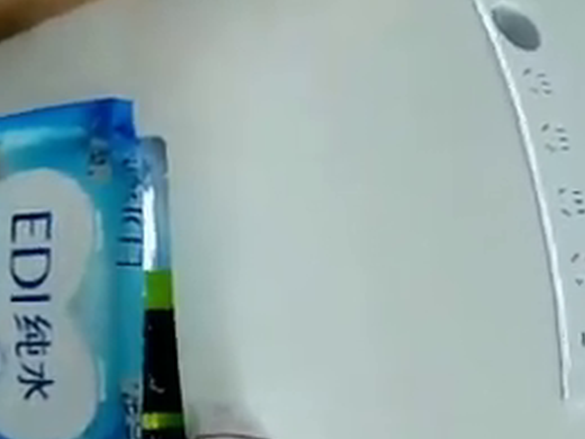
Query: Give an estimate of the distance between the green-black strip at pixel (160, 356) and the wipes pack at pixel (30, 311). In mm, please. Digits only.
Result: 62
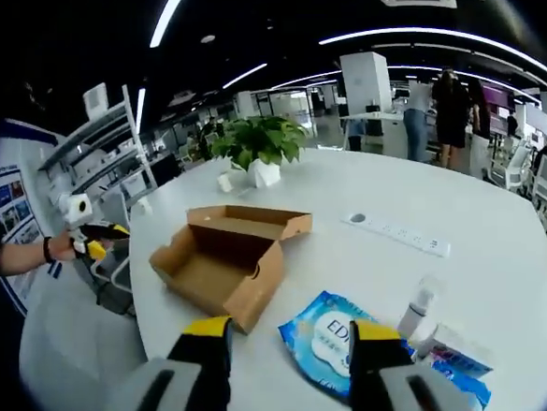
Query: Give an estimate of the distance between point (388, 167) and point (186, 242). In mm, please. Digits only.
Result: 823
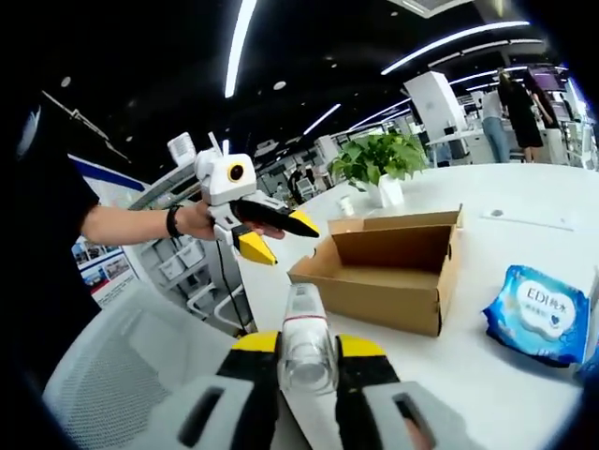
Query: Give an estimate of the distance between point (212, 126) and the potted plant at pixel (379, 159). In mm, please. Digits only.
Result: 3738
